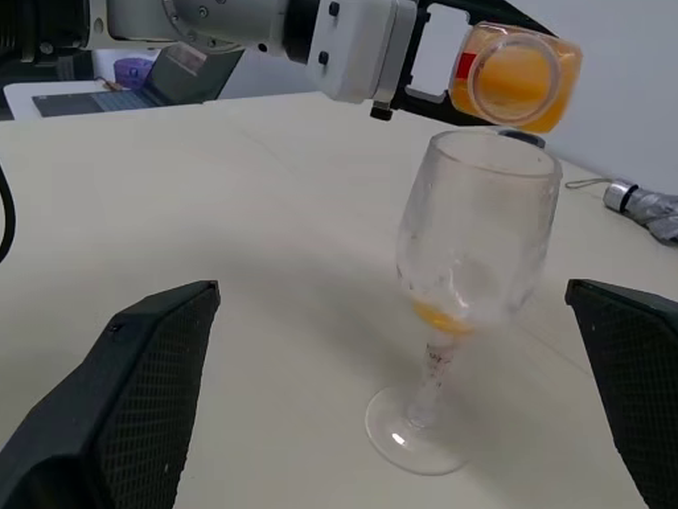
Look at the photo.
**Okay, how far behind the spot at pixel x=645, y=340 does the little drink near x=442, y=317 sit in mm?**
166 mm

**Please tell me the depth of the spot at pixel x=541, y=157 as seen from the camera. I need it in mm.**
227 mm

**Next: the spot at pixel x=120, y=328 or the spot at pixel x=494, y=407, which is closer to the camera?**
the spot at pixel x=120, y=328

**depth from camera for the spot at pixel x=468, y=481
I need it in mm.**
288 mm

**How far from the camera would you say the spot at pixel x=465, y=177 is in mm?**
210 mm

**distance camera the spot at pixel x=358, y=476
I need it in mm.**
283 mm

**I need the actual distance from the spot at pixel x=468, y=481 to the little drink near x=442, y=317, not the on-screen one. I need it in mm.**
108 mm

